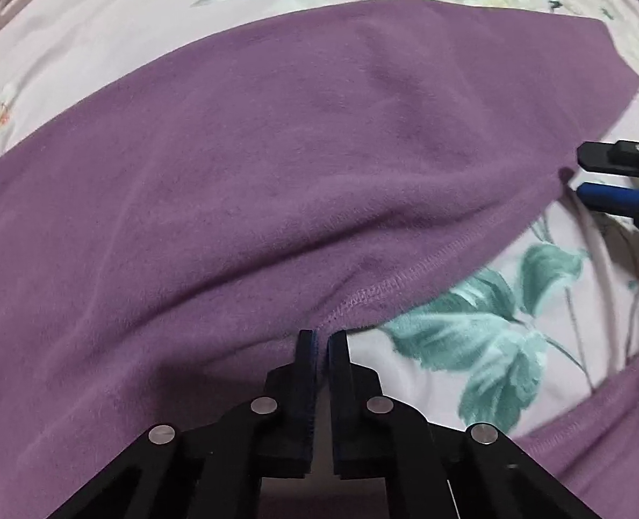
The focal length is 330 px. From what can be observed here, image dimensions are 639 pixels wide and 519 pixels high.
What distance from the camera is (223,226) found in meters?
0.124

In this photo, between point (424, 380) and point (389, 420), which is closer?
point (389, 420)

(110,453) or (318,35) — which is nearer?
(110,453)

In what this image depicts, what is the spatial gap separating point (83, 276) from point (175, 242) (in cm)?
5.1

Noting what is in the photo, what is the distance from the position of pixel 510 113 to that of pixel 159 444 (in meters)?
0.233

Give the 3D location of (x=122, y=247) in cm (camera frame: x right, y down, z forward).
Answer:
(-8.3, -0.4, 12.2)

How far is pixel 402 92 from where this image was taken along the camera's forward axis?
15.7 centimetres

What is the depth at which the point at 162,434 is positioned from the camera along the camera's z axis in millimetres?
68

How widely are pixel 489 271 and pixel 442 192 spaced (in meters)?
0.045

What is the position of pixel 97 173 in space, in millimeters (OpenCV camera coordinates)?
(-110, -42, 134)

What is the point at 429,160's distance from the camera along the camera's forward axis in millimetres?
147

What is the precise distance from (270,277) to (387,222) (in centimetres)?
5.3

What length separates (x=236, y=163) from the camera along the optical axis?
13.7cm

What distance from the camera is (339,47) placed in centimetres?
16.1

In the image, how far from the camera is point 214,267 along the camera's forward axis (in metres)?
0.123

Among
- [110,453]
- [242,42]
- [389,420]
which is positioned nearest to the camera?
[389,420]

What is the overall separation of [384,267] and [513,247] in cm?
7.5

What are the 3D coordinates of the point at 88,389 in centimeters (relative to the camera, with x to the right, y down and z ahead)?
(-10.0, 5.7, 11.0)

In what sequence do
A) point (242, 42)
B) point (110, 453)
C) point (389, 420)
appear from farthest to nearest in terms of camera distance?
1. point (242, 42)
2. point (110, 453)
3. point (389, 420)

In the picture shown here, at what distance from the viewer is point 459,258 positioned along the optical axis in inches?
5.48

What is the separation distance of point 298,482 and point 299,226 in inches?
4.10

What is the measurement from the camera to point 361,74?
0.522 feet
